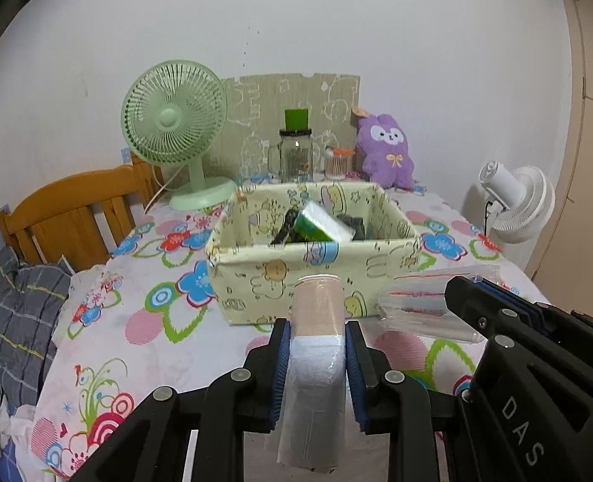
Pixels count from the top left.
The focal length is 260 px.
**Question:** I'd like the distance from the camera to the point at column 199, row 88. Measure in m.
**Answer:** The depth is 0.385 meters.

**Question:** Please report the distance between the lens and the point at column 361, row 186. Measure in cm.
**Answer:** Close to 33.8 centimeters.

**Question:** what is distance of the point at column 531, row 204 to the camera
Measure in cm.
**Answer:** 53.1 centimeters from the camera.

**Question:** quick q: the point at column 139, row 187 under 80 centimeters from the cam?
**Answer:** Yes.

